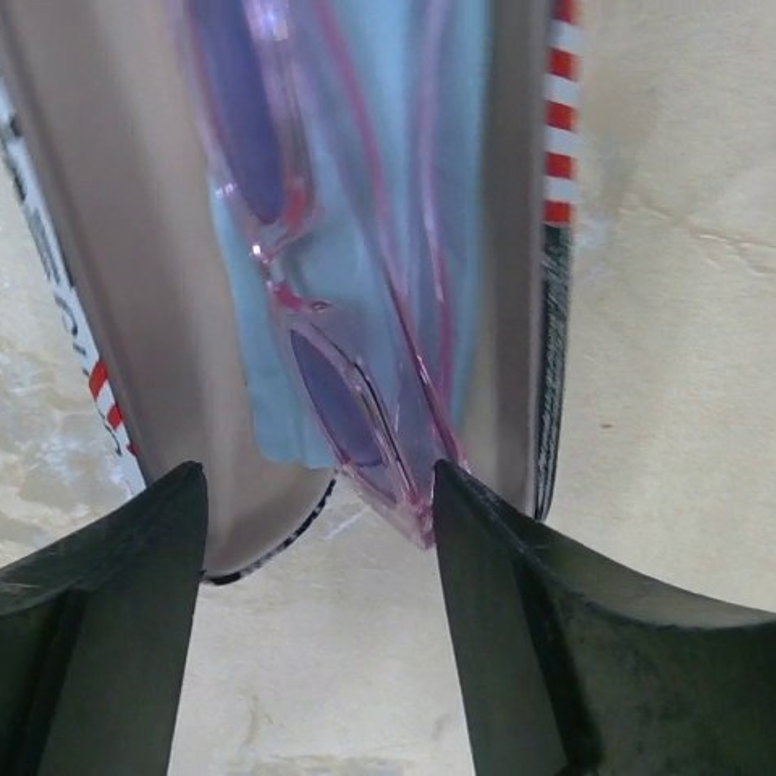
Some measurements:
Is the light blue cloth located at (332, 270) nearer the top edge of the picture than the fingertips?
yes
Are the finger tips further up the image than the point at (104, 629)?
yes
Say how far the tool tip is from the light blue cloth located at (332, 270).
5.1 centimetres
